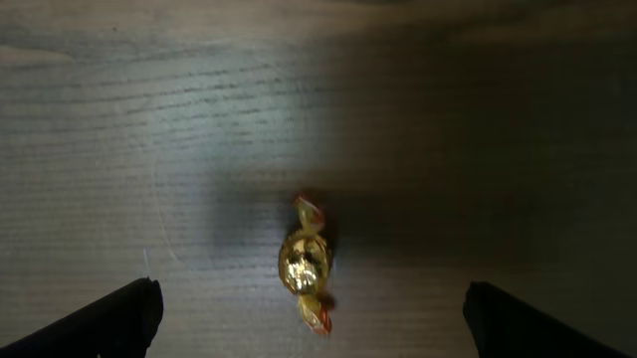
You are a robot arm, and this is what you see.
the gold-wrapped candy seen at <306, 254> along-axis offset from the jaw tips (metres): 0.021
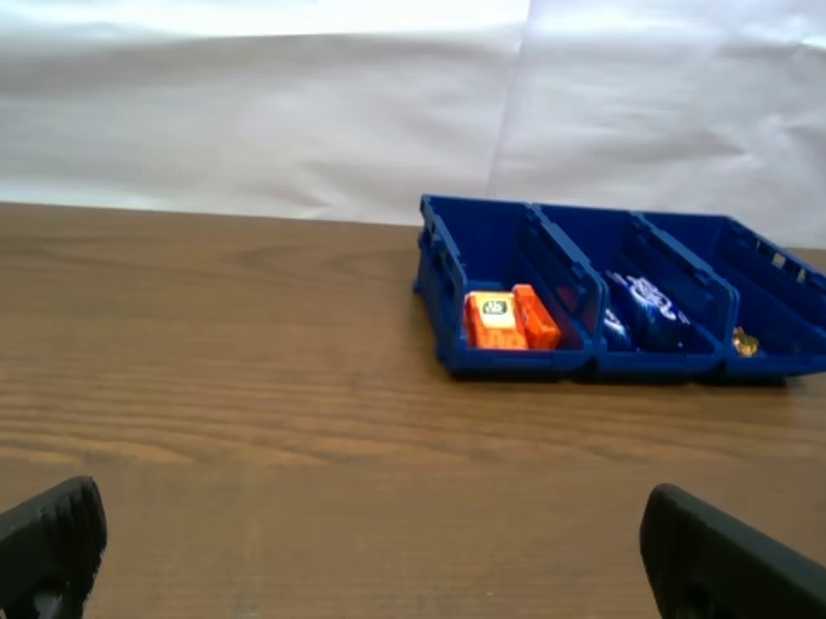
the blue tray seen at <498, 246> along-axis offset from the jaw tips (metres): 0.413
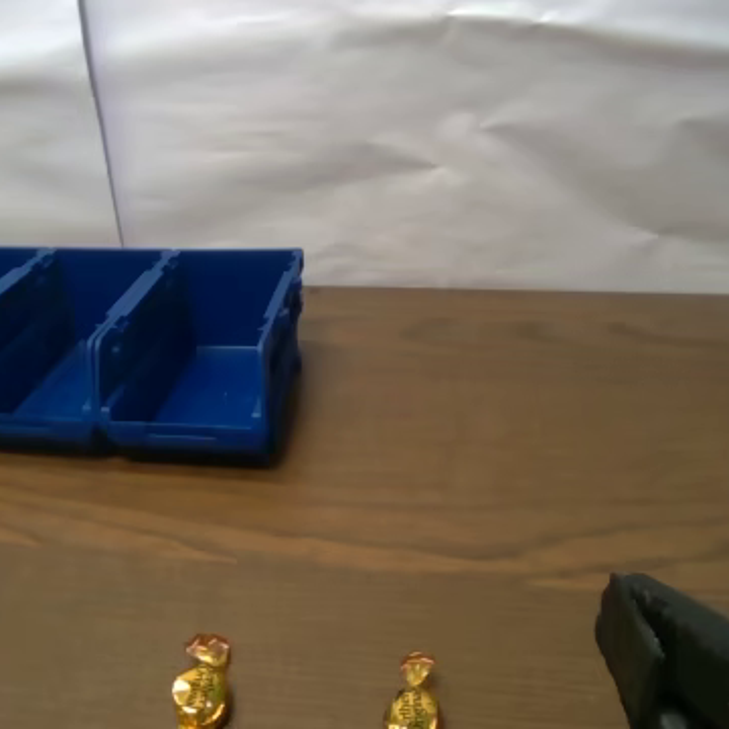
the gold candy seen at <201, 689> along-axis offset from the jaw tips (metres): 0.095
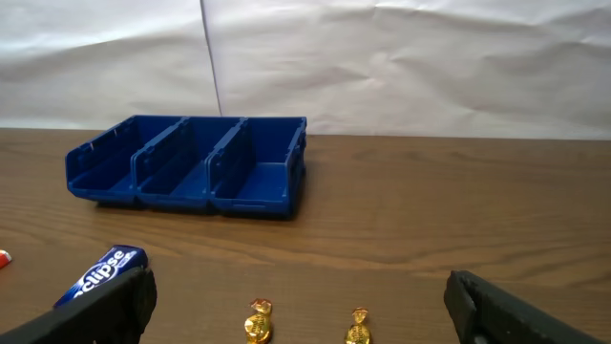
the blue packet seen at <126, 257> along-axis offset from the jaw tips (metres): 0.160
